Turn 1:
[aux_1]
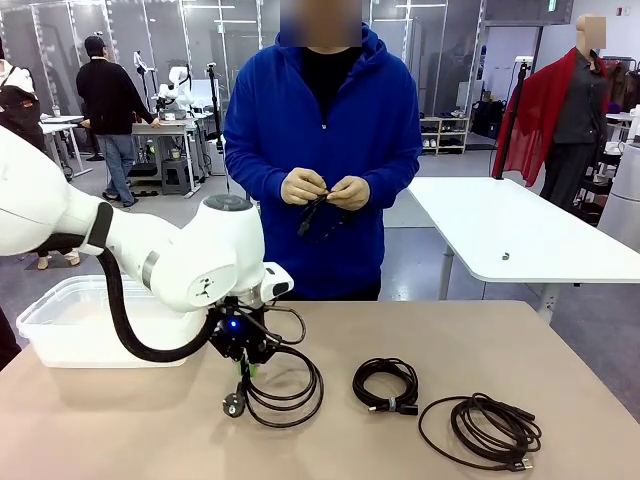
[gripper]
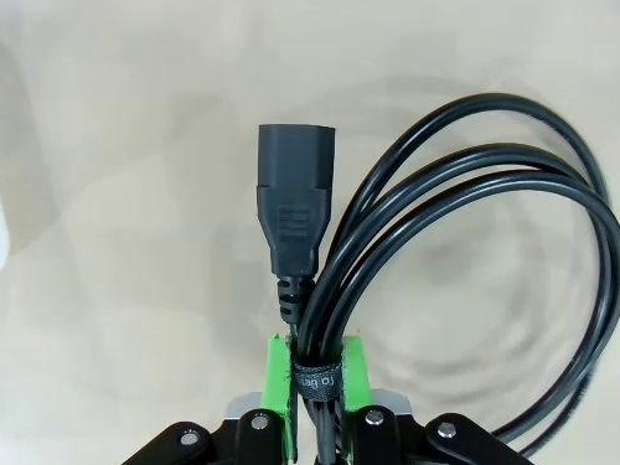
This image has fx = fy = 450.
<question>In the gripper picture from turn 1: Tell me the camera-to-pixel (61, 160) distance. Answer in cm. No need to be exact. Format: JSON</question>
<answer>{"estimate_cm": 19}</answer>
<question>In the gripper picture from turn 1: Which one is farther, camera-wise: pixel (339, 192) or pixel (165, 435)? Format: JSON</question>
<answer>{"estimate": "pixel (339, 192)"}</answer>
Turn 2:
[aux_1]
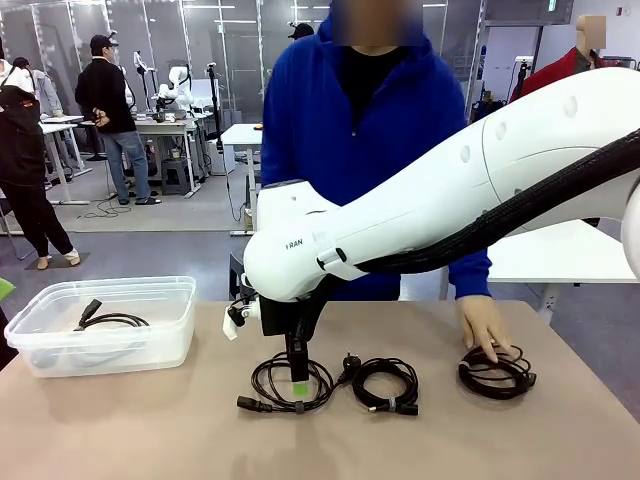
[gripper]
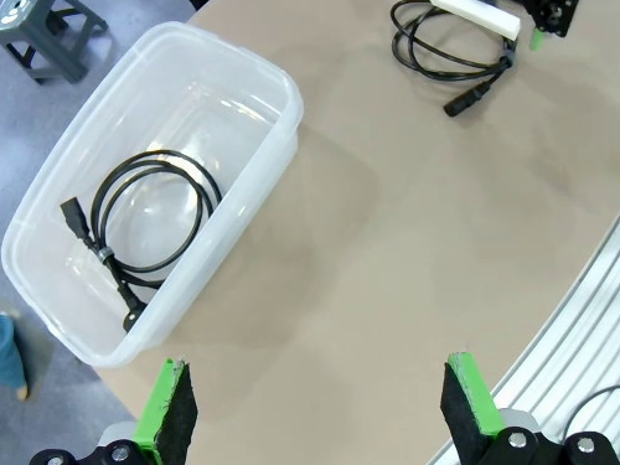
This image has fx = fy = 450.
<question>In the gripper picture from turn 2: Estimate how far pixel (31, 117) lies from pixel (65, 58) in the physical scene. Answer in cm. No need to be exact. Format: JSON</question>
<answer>{"estimate_cm": 37}</answer>
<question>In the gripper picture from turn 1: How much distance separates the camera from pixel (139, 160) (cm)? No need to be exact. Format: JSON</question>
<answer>{"estimate_cm": 19}</answer>
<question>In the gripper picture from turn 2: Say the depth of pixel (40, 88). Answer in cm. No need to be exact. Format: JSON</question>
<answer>{"estimate_cm": 176}</answer>
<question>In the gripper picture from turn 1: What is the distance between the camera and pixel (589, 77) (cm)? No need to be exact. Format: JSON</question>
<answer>{"estimate_cm": 17}</answer>
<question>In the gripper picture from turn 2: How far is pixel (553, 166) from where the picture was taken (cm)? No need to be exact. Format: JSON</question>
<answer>{"estimate_cm": 46}</answer>
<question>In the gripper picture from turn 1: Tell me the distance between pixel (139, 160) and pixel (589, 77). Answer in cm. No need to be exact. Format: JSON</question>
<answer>{"estimate_cm": 21}</answer>
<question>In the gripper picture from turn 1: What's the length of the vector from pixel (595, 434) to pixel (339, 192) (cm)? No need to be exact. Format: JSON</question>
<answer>{"estimate_cm": 21}</answer>
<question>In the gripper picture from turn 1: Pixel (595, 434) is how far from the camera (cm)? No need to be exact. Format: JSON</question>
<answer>{"estimate_cm": 21}</answer>
